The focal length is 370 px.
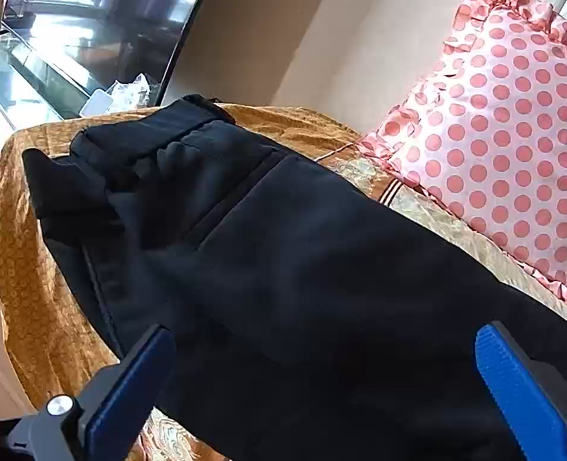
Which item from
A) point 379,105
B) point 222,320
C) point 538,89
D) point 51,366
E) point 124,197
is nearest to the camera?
point 222,320

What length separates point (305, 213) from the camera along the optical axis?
0.236 m

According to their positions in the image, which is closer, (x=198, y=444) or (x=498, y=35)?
(x=198, y=444)

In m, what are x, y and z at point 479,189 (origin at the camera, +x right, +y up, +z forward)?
(0.306, 0.065, 0.514)

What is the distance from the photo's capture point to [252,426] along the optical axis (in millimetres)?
138

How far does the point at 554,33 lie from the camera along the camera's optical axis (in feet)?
1.528

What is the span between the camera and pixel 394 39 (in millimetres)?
636

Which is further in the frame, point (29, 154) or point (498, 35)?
point (498, 35)

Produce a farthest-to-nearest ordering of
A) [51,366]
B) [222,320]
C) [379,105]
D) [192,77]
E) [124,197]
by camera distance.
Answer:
1. [192,77]
2. [379,105]
3. [51,366]
4. [124,197]
5. [222,320]

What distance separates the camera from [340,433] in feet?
0.465

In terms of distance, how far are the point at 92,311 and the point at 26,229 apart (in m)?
0.163

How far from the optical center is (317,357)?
0.548ft

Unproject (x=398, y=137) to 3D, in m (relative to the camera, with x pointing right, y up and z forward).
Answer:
(0.204, 0.169, 0.621)

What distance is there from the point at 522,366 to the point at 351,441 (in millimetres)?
92

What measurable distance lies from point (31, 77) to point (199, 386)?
4.623 ft

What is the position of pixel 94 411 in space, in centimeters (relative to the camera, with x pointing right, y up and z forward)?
(-4.4, -4.0, 6.7)

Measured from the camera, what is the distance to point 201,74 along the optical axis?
861 mm

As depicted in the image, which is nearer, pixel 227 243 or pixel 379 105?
pixel 227 243

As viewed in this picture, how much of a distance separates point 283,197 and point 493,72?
490mm

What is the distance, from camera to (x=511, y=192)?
494 millimetres

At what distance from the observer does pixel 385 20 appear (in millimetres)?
632

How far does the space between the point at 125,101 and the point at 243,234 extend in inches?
24.50

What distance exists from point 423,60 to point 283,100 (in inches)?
12.60
